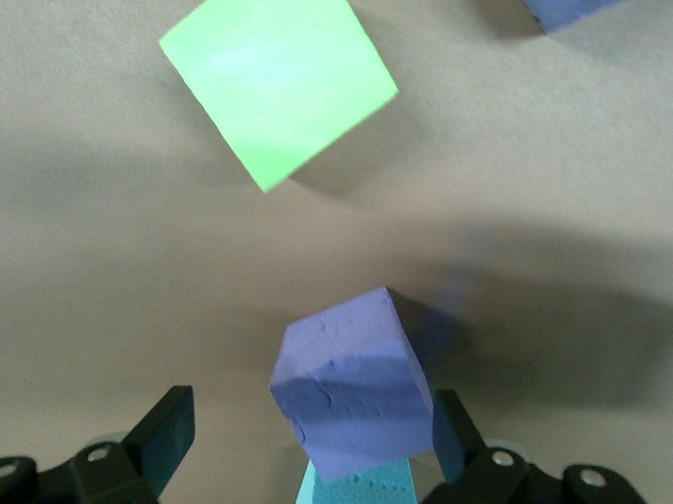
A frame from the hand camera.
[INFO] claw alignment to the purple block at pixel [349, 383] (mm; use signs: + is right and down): [14, -9]
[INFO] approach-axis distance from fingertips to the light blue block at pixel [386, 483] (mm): 43
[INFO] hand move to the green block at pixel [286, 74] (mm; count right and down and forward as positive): [-7, -125, -20]
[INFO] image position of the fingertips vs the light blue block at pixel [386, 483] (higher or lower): higher
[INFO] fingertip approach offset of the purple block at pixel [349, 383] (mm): 6
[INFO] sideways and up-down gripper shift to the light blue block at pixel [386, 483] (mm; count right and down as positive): [35, 61]
